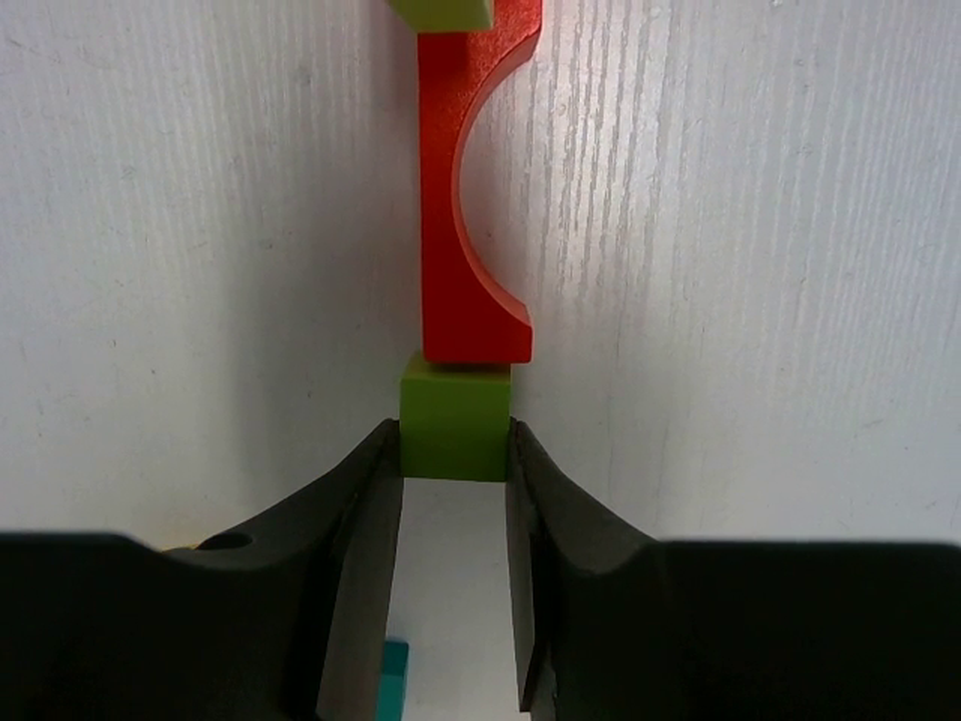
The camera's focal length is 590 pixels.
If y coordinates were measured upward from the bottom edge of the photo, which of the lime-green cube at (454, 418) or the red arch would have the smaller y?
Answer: The lime-green cube.
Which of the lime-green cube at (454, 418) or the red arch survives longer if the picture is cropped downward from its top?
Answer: The lime-green cube.
